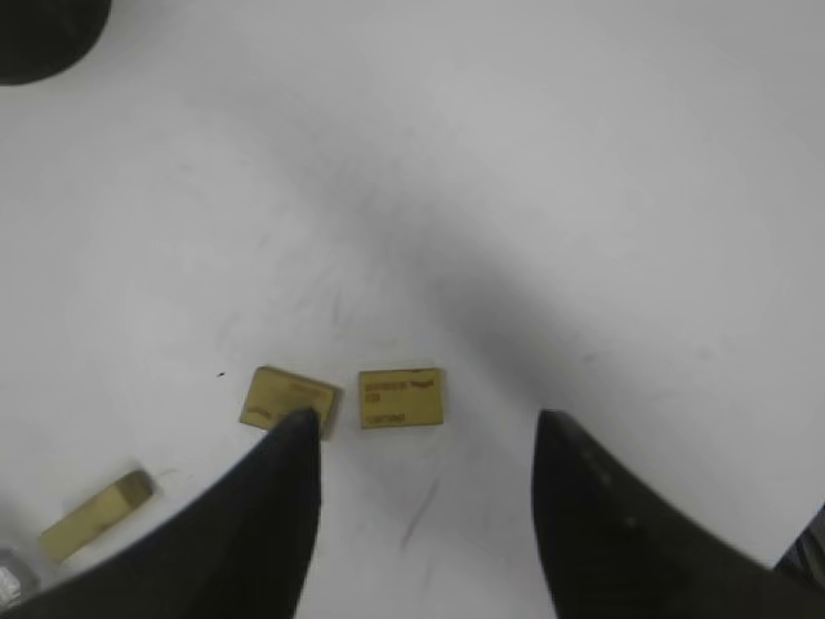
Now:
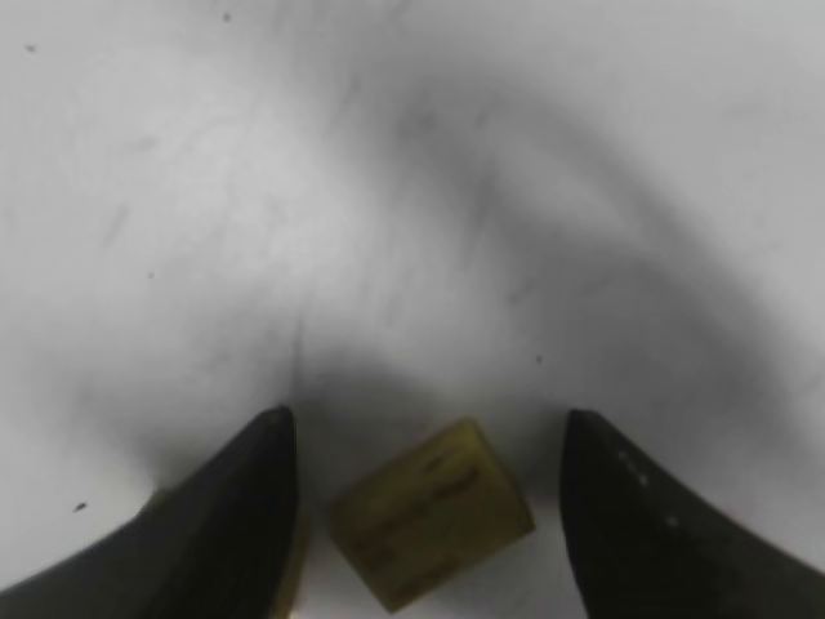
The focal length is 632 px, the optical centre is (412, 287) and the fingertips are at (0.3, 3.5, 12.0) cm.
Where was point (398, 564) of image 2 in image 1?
[379, 405]
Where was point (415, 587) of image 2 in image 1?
[380, 420]
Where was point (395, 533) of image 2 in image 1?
[385, 390]
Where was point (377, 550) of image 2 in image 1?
[373, 393]
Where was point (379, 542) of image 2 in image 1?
[376, 390]
